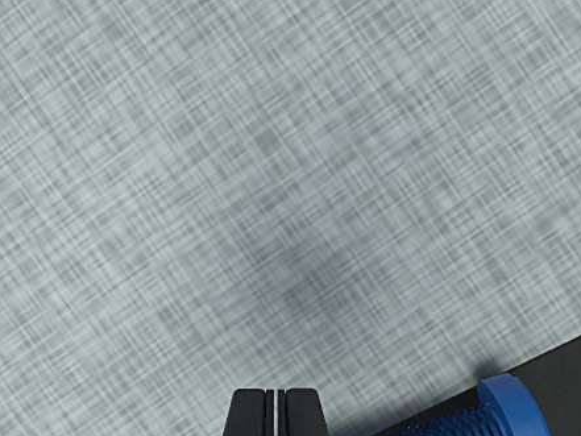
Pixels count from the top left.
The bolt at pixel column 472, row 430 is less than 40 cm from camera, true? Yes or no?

Yes.

